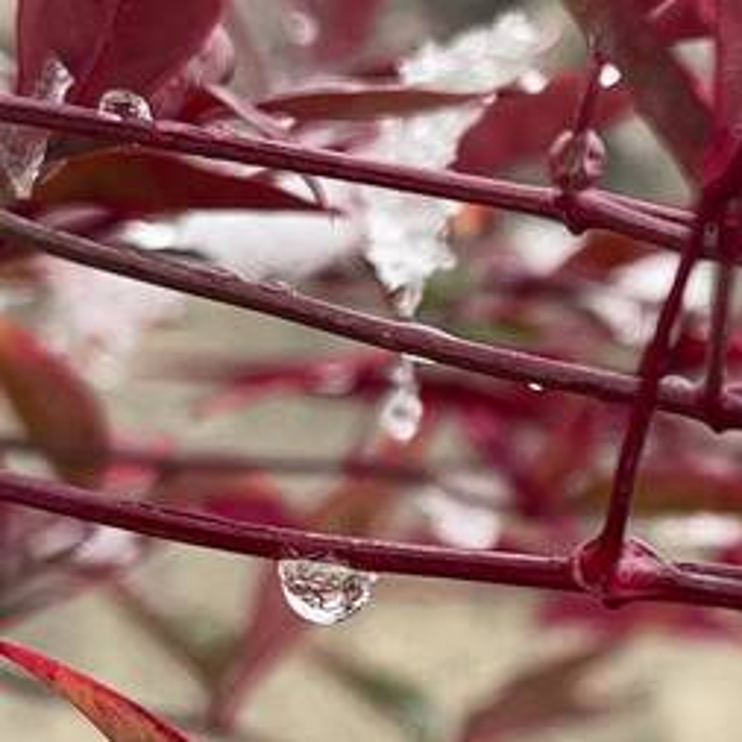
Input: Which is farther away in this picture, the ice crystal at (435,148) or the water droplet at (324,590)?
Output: The ice crystal.
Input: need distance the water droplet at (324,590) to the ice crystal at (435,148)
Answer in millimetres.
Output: Around 41 mm.
